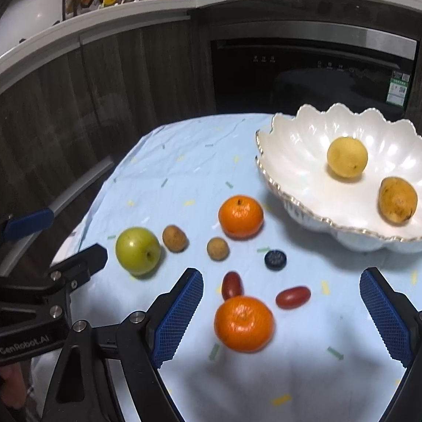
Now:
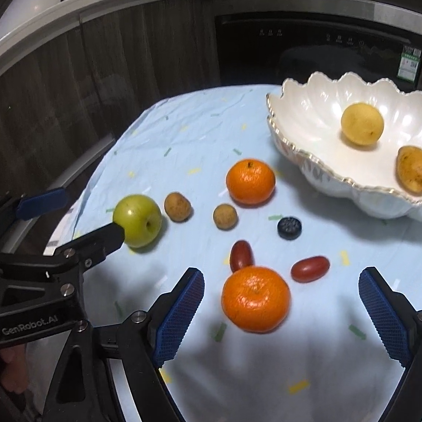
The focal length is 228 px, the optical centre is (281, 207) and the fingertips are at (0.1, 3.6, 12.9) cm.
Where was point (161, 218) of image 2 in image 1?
[159, 249]
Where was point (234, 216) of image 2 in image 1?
[225, 249]
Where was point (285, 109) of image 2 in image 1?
[274, 144]
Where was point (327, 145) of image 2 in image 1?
[314, 178]
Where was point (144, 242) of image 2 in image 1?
[144, 270]
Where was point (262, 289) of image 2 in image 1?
[248, 316]
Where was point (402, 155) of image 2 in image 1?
[383, 187]
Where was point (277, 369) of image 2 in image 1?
[262, 384]
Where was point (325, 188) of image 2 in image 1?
[306, 225]
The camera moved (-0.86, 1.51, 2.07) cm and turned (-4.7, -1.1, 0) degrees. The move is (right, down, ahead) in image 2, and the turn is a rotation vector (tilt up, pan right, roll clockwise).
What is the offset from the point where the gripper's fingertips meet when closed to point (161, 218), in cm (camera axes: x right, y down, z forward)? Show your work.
In image 1: (159, 249)
Lens distortion: too large to triangulate
Depth by eye ≈ 18.7 cm
Right of the camera ≈ -11.0 cm
Down from the camera ≈ 1.0 cm
Offset = (right, down, depth) − fingertips = (-11.0, 1.0, 18.7) − (0.1, 3.6, 12.9) = (-11.1, -2.6, 5.8) cm
Between the fingers? no
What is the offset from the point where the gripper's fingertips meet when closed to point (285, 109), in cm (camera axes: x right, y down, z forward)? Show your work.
In image 1: (274, 144)
Lens distortion: too large to triangulate
Depth by eye ≈ 25.8 cm
Right of the camera ≈ 0.5 cm
Down from the camera ≈ -11.9 cm
Offset = (right, down, depth) − fingertips = (0.5, -11.9, 25.8) − (0.1, 3.6, 12.9) = (0.4, -15.5, 12.9) cm
Between the fingers? no
